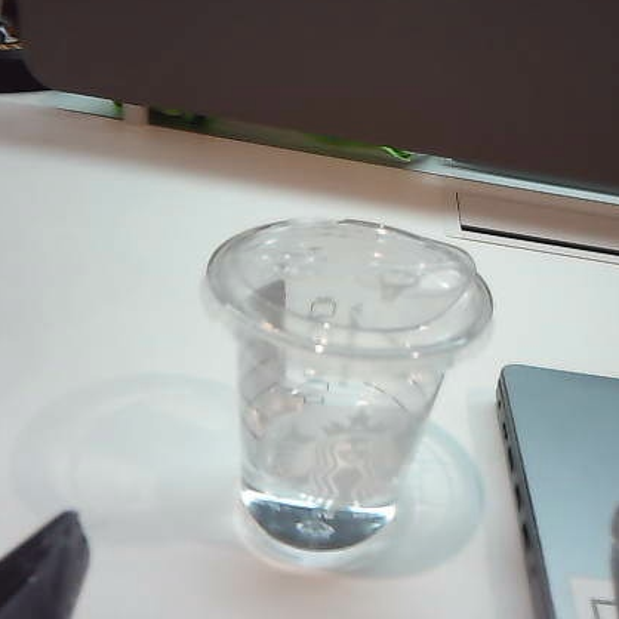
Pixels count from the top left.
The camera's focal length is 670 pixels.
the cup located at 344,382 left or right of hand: left
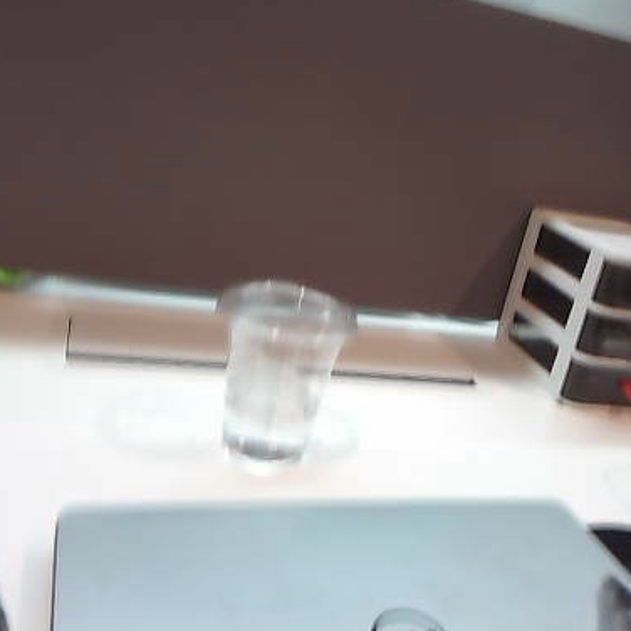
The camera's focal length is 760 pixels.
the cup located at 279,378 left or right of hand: left
